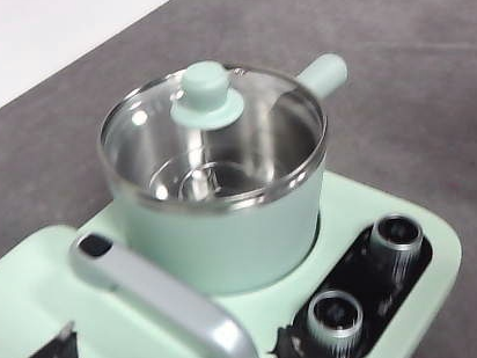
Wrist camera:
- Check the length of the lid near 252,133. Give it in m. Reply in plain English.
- Based on the photo, the length of the lid near 252,133 is estimated at 0.151 m.
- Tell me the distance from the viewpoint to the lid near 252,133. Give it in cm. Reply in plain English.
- The distance from the camera to the lid near 252,133 is 37.7 cm.
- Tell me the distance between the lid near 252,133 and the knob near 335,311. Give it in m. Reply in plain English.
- A string stretched from the lid near 252,133 to the knob near 335,311 would measure 0.135 m.
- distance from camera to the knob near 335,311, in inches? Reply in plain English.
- Looking through the camera, the knob near 335,311 is about 13.0 in away.
